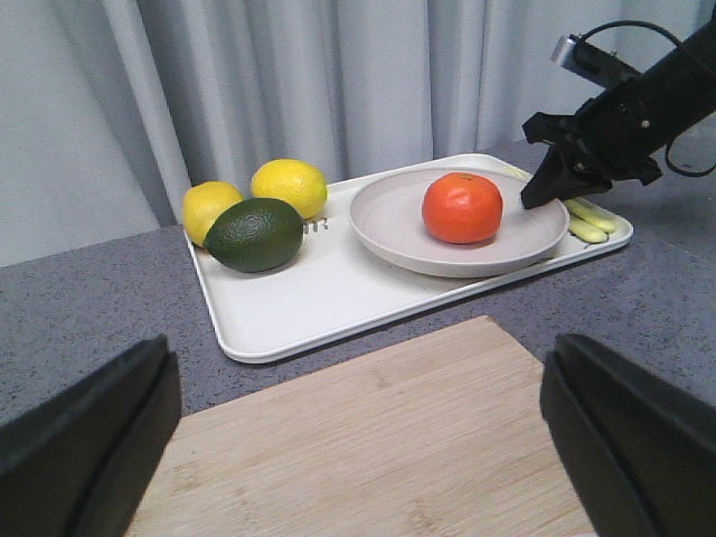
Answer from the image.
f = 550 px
Tell me the distance from the viewpoint to the dark green lime near (255, 235). (Unit: cm) No need to be exact. Write numbers in words.

forty-six centimetres

Tell me the distance from the viewpoint to pixel (328, 236). (Unit: cm) No need to be exact. Write numbers in words.

fifty-five centimetres

Tell me the distance from the viewpoint to pixel (547, 411). (Unit: cm) No need to be exact. Write numbers in words.

ten centimetres

Tell me the distance from the viewpoint to pixel (487, 519). (Unit: cm) No need to be exact. Write numbers in words.

twenty-six centimetres

Tell me the distance from the viewpoint to pixel (634, 79). (Unit: cm) No need to be exact. Write numbers in words.

forty-three centimetres

